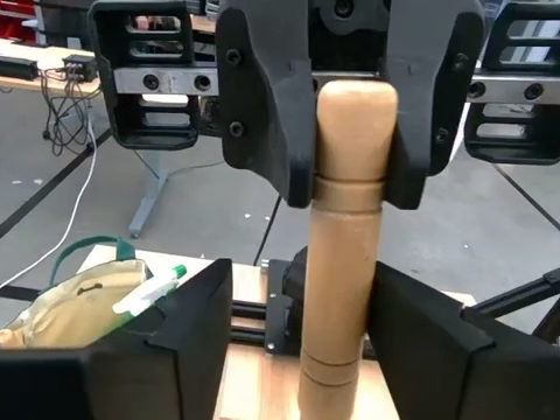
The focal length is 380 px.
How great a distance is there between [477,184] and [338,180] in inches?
148.03

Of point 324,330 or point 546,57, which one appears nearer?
point 324,330

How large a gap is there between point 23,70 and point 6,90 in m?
2.587

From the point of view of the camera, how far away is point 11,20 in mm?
3804

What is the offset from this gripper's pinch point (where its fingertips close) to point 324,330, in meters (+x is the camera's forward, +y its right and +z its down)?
(-0.013, 0.006, 0.011)

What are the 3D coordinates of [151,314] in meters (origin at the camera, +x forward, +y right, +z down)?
(0.071, -0.025, 0.020)

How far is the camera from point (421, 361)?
0.074m

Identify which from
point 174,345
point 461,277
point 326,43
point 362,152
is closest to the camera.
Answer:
point 174,345

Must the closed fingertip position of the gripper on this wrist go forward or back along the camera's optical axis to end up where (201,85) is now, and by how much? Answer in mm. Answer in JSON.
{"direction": "forward", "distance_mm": 37}

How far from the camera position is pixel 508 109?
158 mm

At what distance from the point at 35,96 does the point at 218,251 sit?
2947mm

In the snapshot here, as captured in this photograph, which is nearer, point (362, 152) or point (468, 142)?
point (362, 152)

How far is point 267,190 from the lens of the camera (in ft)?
9.097

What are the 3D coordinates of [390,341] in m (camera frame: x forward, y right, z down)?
(0.087, 0.025, 0.030)

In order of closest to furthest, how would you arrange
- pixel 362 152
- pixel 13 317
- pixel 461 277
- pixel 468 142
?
pixel 362 152 → pixel 468 142 → pixel 13 317 → pixel 461 277

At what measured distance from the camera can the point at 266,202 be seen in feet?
8.645

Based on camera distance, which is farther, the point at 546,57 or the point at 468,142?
the point at 468,142

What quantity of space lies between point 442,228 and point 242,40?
280.9 cm

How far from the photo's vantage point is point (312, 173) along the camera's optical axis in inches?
3.22

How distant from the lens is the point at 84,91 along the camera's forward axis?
64.70 inches

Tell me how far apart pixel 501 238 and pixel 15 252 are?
9.800 ft

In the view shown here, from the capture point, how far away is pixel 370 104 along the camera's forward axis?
79 mm

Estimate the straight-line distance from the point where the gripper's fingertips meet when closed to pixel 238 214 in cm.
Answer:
235.3

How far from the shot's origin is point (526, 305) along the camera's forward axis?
0.531m

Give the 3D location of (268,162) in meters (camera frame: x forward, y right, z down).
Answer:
(0.115, -0.003, -0.014)

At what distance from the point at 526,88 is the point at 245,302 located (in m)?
0.554

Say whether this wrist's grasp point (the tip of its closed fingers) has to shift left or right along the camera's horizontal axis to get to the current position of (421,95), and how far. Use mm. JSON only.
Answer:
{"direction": "right", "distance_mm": 29}
